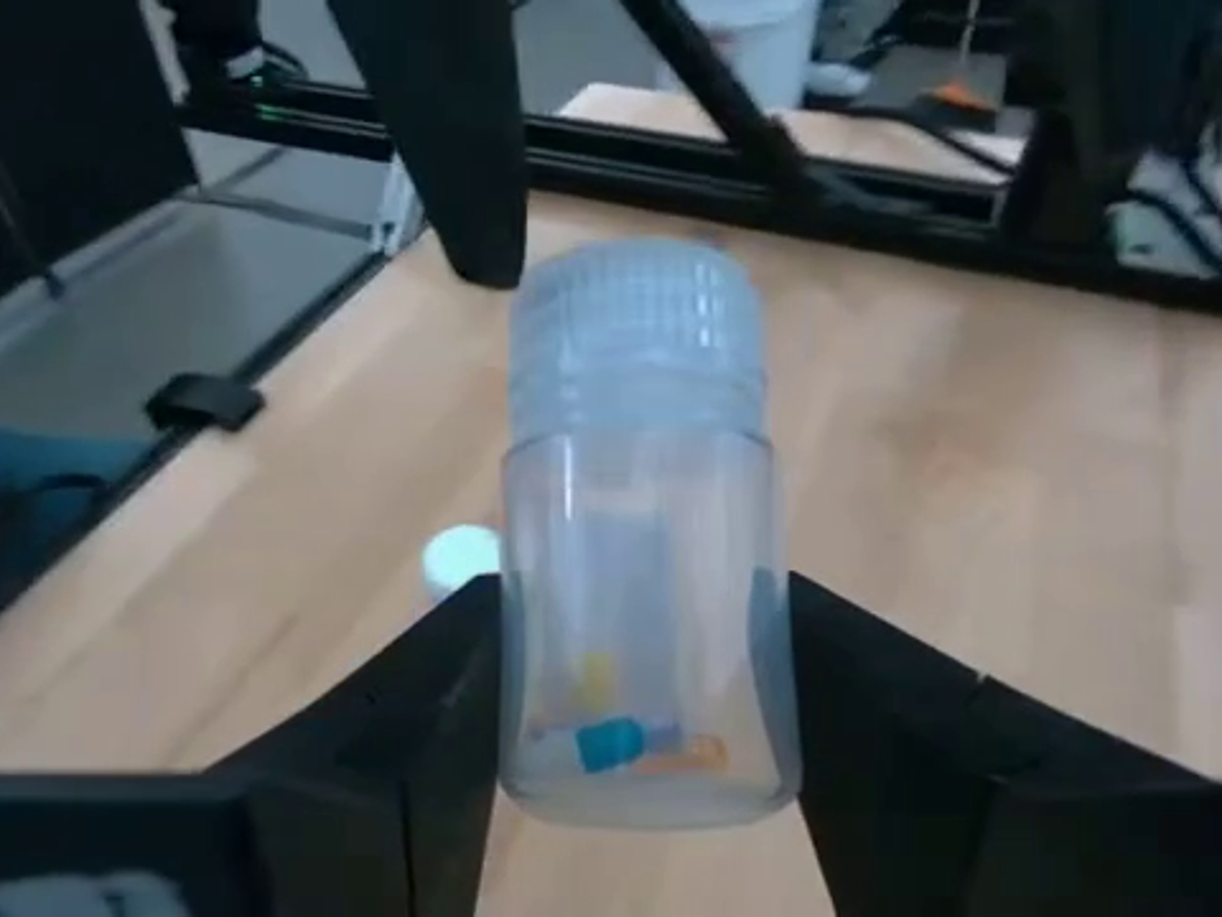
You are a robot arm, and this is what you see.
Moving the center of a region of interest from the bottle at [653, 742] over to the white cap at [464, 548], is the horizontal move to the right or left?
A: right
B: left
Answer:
B: left
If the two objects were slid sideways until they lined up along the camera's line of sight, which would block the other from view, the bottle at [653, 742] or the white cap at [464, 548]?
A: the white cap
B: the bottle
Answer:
B: the bottle
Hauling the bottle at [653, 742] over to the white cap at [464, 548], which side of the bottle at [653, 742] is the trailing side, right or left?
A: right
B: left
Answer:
A: right
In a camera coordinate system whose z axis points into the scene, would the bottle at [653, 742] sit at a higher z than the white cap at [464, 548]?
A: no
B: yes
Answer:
A: no
